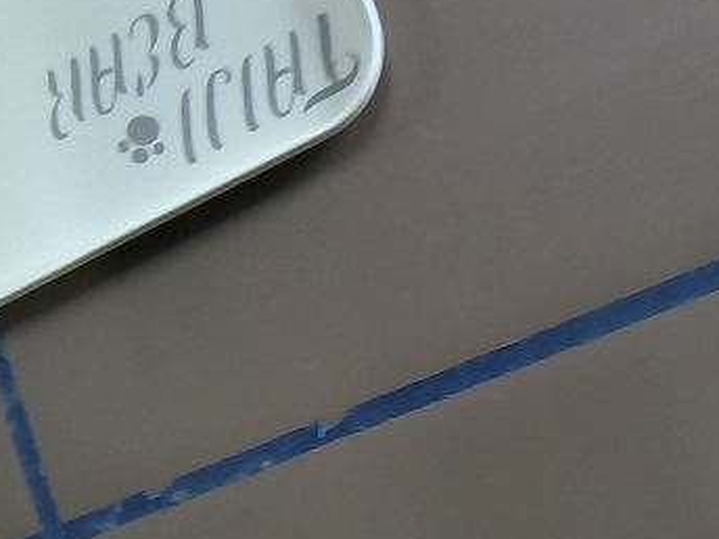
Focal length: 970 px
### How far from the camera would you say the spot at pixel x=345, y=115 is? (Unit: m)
Depth: 0.367 metres.

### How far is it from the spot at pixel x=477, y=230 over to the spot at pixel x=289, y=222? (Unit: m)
It comes to 0.075 metres.

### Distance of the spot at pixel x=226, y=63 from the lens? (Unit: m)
Approximately 0.398 metres.

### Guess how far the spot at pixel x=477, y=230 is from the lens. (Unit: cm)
35.6 centimetres, roughly.

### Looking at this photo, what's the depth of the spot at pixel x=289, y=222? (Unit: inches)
15.1 inches.

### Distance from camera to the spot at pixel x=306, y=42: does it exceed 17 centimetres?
Yes.

